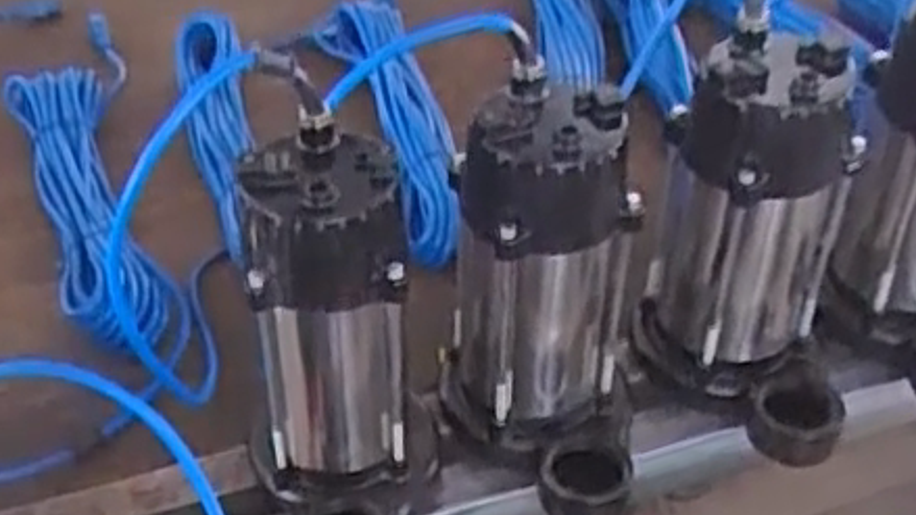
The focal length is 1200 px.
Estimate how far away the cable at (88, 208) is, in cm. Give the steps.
Edges: (51, 70), (128, 348)
True span: about 23.6 cm
Apparent span = sqrt((128 - 51)^2 + (348 - 70)^2) = 288 px
Distance from the camera = focal length * true span / apparent span = 1200 * 23.6 / 288 = 98.3 cm
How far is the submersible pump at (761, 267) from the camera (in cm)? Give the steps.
Edges: (788, 32), (761, 455)
True span: about 26.1 cm
Apparent span = sqrt((788 - 761)^2 + (455 - 32)^2) = 424 px
Distance from the camera = focal length * true span / apparent span = 1200 * 26.1 / 424 = 73.9 cm
